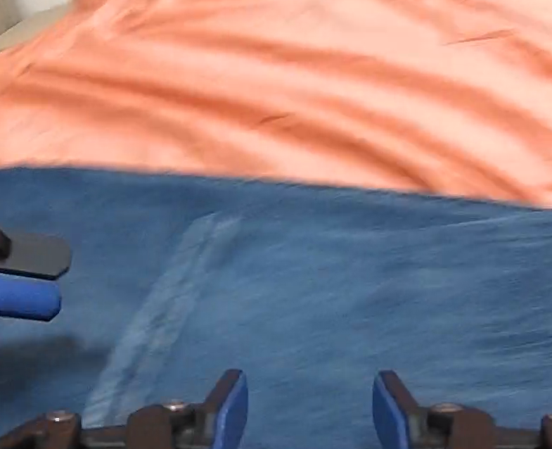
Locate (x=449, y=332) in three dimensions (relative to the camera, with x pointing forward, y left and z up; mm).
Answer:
(221, -77, -47)

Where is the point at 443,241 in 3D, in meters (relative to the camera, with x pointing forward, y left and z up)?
(0.264, -0.087, -0.008)

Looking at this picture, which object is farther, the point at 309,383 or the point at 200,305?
the point at 200,305

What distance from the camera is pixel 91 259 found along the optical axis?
316 millimetres

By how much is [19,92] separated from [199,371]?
49.0cm

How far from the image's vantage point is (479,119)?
1.121 feet

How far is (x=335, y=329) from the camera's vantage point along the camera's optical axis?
0.237m

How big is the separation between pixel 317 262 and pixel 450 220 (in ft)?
0.248

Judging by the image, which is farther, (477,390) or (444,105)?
(444,105)

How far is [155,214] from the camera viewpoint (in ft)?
1.111

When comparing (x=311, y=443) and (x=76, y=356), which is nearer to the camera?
(x=311, y=443)

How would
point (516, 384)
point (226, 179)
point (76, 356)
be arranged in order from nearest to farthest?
point (516, 384)
point (76, 356)
point (226, 179)

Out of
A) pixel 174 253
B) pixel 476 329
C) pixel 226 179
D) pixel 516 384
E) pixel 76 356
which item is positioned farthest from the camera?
pixel 226 179

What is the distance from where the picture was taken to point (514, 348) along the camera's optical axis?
8.13 inches

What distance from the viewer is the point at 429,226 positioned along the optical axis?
275mm

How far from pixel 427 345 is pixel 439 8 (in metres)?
0.431

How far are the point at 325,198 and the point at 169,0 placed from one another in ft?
1.913

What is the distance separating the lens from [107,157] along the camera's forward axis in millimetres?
417

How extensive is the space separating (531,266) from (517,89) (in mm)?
182

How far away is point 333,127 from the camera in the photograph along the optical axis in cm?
36.4

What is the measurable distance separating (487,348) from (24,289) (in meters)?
0.200

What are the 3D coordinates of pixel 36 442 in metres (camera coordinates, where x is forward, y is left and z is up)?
(0.081, 0.043, -0.038)

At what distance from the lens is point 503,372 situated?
7.82 inches
